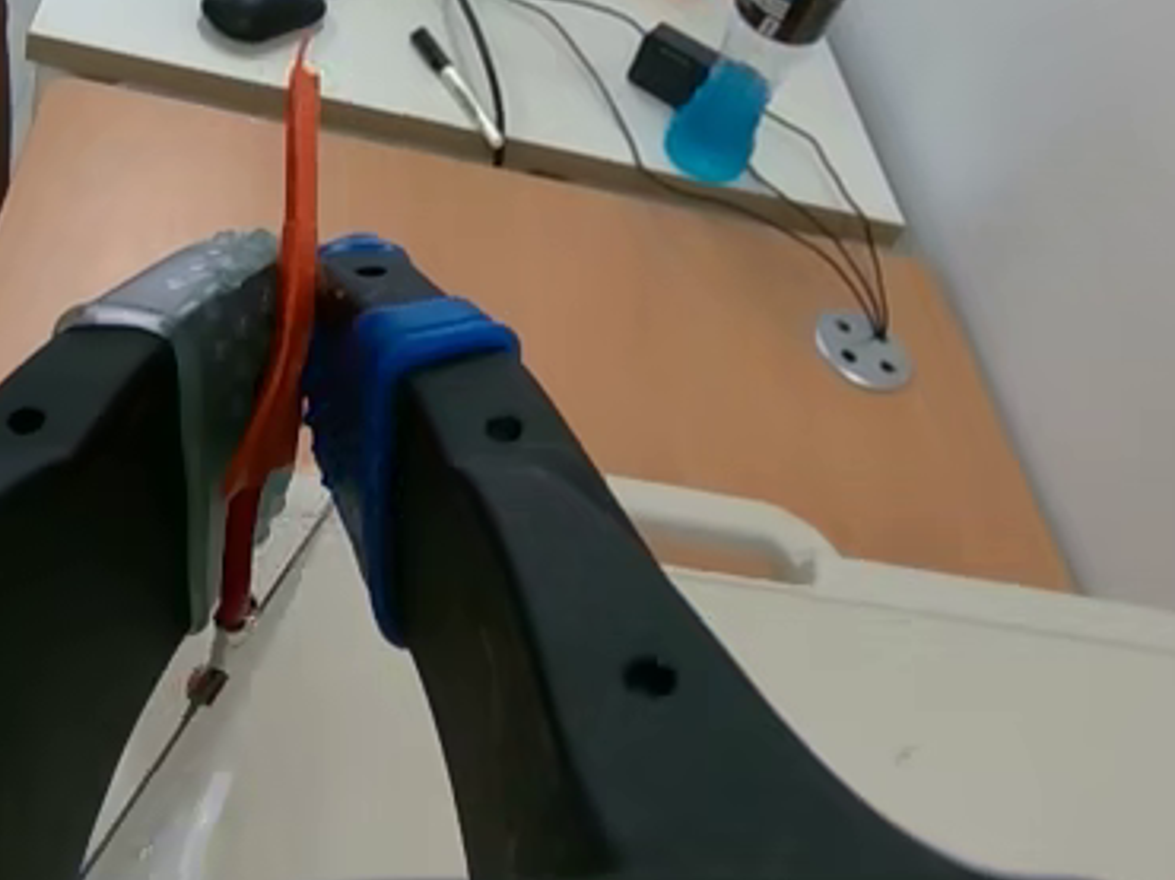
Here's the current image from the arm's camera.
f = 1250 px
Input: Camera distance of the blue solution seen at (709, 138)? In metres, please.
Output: 0.942 metres.
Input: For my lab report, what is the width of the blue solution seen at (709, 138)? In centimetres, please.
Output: 5.8 centimetres.
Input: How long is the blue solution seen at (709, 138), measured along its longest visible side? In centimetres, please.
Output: 9.3 centimetres.
